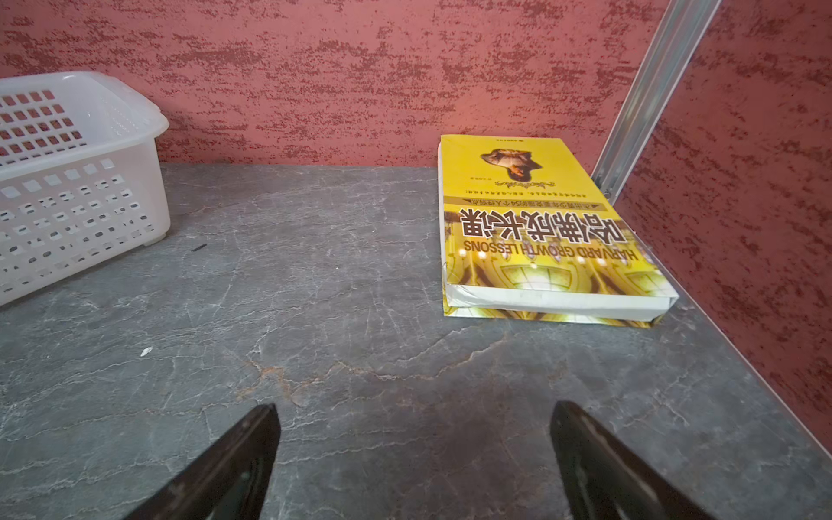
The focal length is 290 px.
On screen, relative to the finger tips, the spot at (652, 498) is lower.
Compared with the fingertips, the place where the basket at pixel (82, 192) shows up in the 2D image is higher.
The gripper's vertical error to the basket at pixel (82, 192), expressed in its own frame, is 1.1 inches up.
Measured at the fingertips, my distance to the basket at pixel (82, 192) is 11.7 inches.
